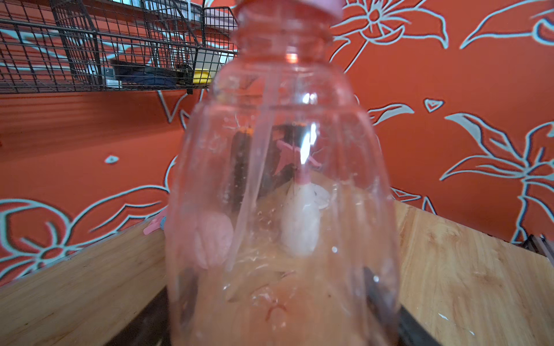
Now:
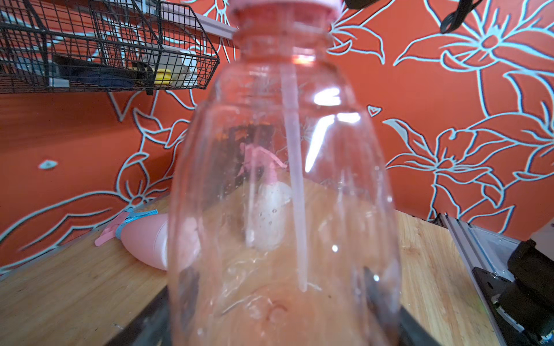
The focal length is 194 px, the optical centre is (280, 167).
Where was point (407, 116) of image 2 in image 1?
[481, 110]
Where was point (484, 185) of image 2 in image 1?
out of view
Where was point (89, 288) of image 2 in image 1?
[133, 272]
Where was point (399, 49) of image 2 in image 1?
[469, 27]
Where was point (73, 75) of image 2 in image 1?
[123, 75]
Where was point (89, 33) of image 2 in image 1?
[143, 43]
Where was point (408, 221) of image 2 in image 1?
[482, 241]
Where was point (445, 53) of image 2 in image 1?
[540, 23]
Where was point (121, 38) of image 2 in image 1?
[169, 44]
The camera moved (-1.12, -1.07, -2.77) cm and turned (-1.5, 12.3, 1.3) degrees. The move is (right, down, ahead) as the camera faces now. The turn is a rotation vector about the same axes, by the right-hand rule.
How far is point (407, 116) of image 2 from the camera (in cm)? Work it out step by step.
Match in image 1: (481, 110)
Lens distortion: small
Corrected for the turn = (481, 110) rotated by (1.5, -12.3, -1.3) degrees = (409, 111)
Disparity in y = 111 − 116 = -5 px, too small to triangulate
Estimated depth ≈ 57.8 cm
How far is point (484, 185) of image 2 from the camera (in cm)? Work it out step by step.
Match in image 1: out of view, so can't triangulate
Estimated depth ≈ 55.1 cm
